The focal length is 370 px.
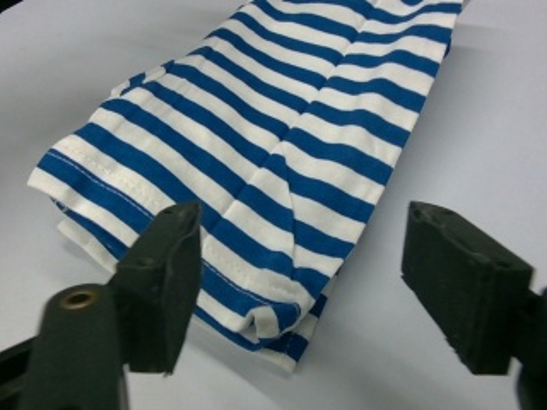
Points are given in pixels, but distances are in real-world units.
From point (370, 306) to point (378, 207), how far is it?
0.046 meters

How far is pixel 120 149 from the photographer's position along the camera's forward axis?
0.168 m

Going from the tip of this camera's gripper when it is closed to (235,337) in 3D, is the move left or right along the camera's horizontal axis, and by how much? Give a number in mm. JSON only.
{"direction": "left", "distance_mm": 22}

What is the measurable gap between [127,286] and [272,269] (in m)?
0.085

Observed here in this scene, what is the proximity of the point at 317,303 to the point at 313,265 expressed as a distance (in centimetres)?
1.4

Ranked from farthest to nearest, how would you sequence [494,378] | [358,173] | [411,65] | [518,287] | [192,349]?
1. [411,65]
2. [358,173]
3. [192,349]
4. [494,378]
5. [518,287]

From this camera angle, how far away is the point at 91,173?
164mm

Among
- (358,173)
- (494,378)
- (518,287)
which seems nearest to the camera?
(518,287)

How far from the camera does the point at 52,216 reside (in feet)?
0.649

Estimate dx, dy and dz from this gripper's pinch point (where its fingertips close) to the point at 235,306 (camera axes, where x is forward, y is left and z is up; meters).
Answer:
(0.029, 0.023, -0.032)

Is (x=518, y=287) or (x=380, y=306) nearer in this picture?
(x=518, y=287)

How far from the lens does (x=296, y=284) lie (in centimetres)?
14.0

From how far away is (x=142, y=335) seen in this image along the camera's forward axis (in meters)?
0.068

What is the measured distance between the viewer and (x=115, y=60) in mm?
292

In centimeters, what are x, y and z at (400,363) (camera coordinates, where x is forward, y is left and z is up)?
(12.4, -4.3, -5.3)

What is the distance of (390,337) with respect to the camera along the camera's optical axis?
129mm

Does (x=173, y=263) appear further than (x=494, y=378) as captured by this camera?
No

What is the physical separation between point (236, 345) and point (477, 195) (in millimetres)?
116

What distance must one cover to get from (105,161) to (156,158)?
2.3 cm

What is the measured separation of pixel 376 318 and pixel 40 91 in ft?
0.965

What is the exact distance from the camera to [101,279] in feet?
0.550

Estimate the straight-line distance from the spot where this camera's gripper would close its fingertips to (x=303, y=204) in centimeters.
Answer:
4.7

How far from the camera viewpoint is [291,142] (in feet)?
0.583

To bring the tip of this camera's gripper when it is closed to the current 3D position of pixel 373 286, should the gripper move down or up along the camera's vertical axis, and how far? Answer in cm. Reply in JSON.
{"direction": "down", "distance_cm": 2.5}

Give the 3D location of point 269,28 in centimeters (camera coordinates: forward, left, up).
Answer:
(21.9, 0.3, 10.5)

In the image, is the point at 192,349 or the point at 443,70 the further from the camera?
the point at 443,70

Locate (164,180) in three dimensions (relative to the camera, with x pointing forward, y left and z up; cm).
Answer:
(16.5, 4.8, 1.1)
